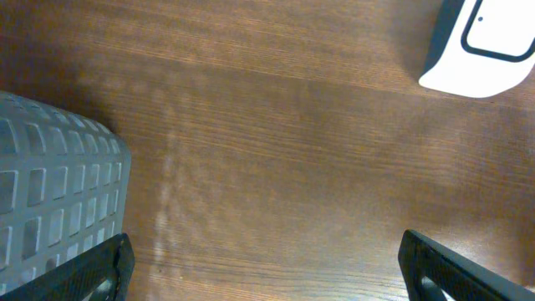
claw tip to the grey basket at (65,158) distance: 0.195 metres.
